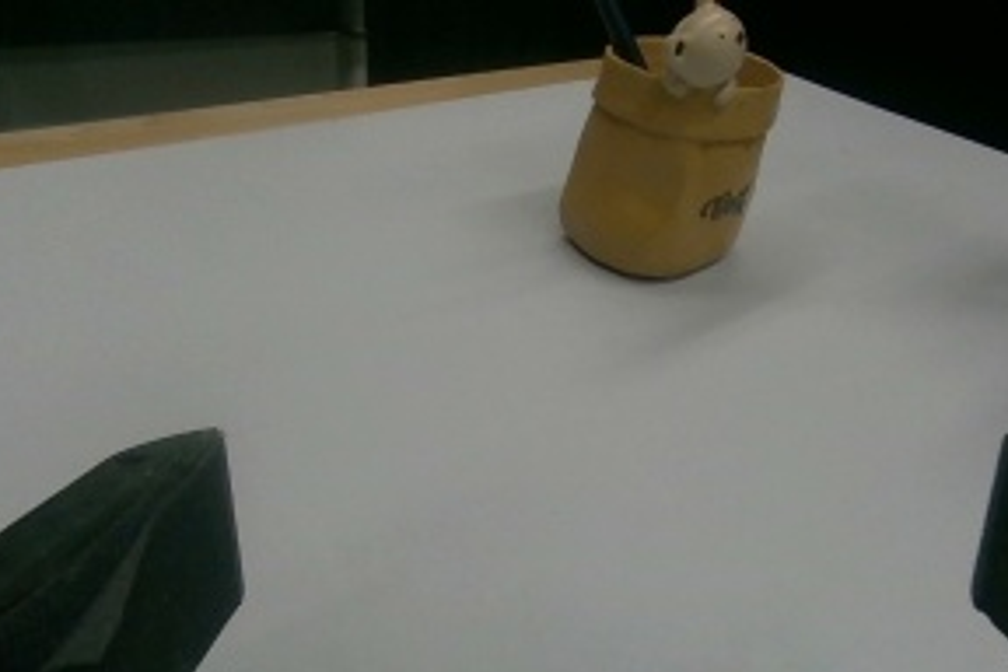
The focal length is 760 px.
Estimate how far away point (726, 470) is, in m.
0.23
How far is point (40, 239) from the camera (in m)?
0.29
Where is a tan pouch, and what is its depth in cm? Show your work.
Pixel: (659, 190)
Edges: (584, 133), (755, 185)
Apparent size = sqrt((755 - 584)^2 + (185 - 133)^2) = 179 px
True size: about 7.4 cm
Distance from the camera = focal length * true size / apparent size = 760 * 7.4 / 179 = 31.4 cm
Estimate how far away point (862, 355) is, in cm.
29.7
